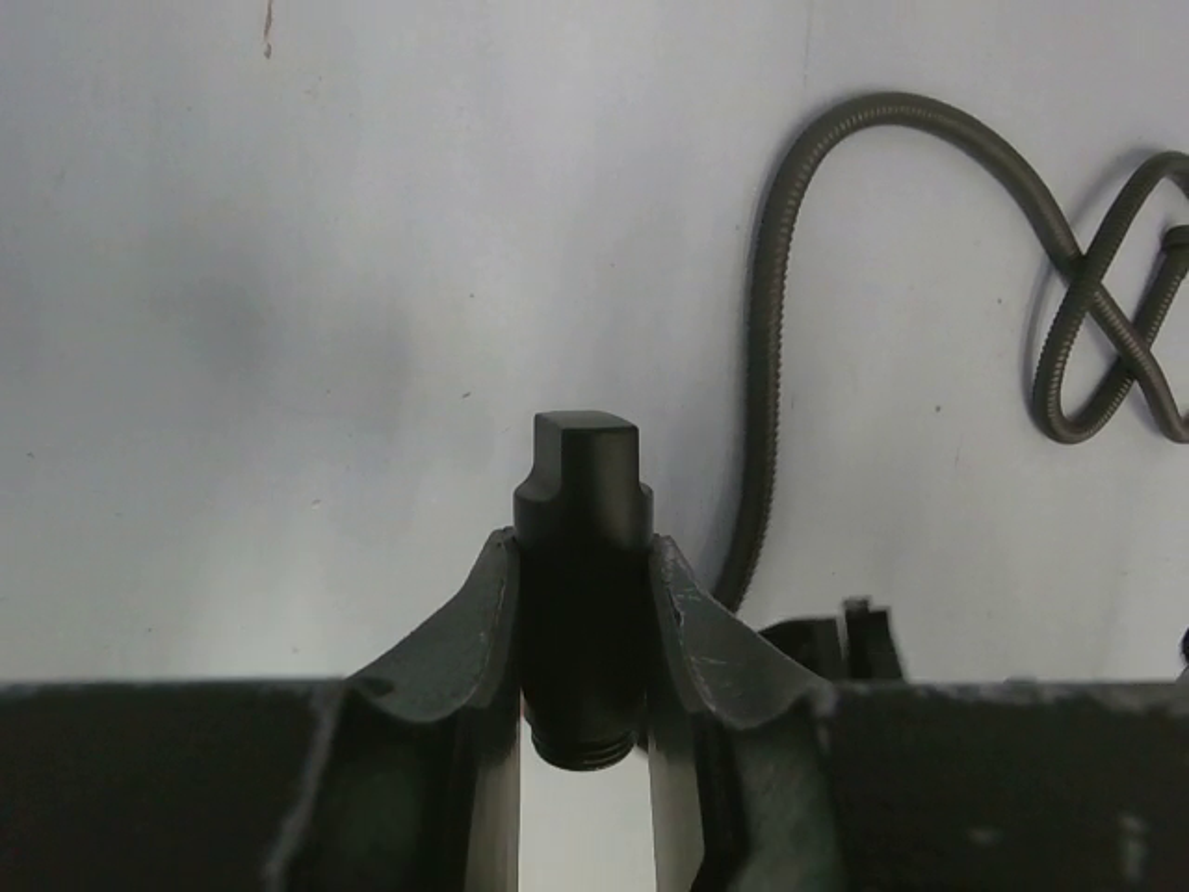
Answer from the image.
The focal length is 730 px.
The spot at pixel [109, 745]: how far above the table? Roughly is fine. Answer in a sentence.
Its height is 0.19 m.
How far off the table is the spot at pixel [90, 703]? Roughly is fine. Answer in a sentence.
It's 0.19 m up.
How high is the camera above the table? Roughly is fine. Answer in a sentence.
The camera is at 0.23 m.
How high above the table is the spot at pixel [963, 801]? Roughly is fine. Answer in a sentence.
Its height is 0.21 m.
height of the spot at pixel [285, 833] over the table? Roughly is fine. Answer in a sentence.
It's 0.20 m up.
